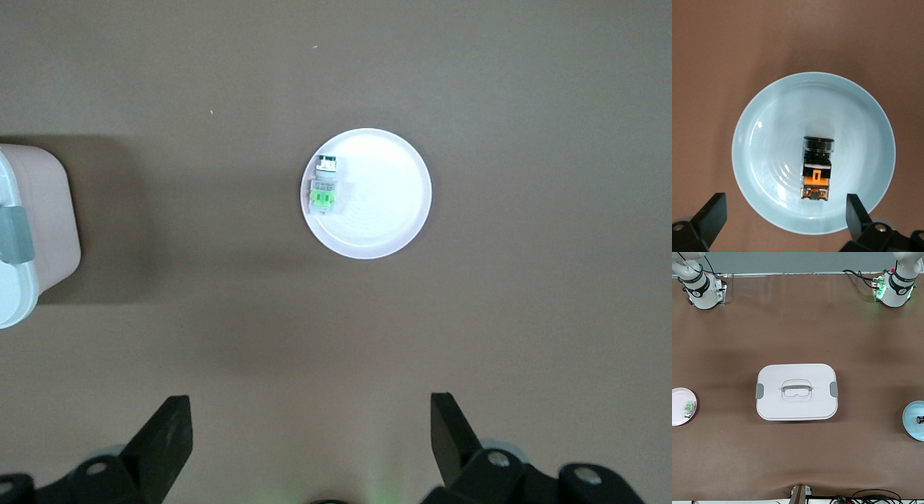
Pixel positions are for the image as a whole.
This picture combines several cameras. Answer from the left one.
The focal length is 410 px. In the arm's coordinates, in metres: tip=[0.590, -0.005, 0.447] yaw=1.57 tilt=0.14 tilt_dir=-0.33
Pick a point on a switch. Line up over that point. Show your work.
Switch: pixel (324, 183)
Going straight down, the gripper lands at: (341, 218)
Offset right in the image ≈ -0.023 m
Offset up in the image ≈ 0.053 m
Image right, in the arm's axes = (cos(yaw), sin(yaw)) = (cos(1.57), sin(1.57)) = (0.001, 1.000)
Image up, in the arm's axes = (-sin(yaw), cos(yaw)) = (-1.000, 0.001)
Move = offset right × image right + offset up × image up = -0.023 × (0.001, 1.000) + 0.053 × (-1.000, 0.001) = (-0.053, -0.023) m
Goal = tip + move = (0.590, -0.005) + (-0.053, -0.023) = (0.537, -0.028) m
Distance to move = √((-0.053)² + (-0.023)²) = 0.058 m
Lined up already (within 0.02 m)? 0.058 ≥ 0.02, so no
